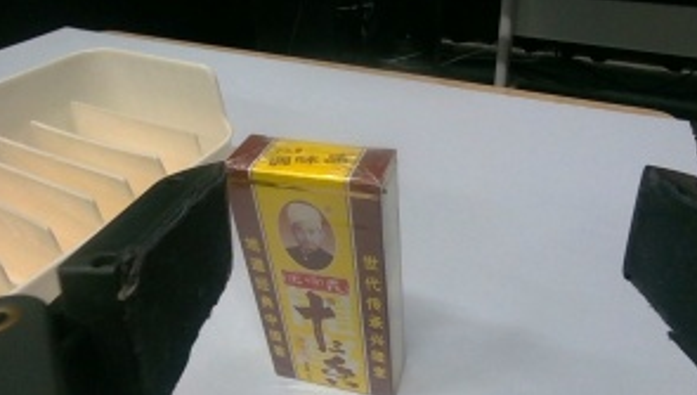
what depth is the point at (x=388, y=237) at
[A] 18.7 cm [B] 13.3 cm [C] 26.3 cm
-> [A]
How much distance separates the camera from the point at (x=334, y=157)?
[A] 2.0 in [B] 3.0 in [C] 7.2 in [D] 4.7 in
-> [C]
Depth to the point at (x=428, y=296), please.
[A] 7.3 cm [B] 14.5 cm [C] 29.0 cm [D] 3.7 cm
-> [C]
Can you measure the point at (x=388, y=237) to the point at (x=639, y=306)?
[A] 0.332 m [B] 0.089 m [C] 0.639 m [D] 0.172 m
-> [D]
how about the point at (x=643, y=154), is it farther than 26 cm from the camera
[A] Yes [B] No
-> [A]
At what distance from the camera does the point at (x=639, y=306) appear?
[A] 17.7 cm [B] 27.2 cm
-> [B]
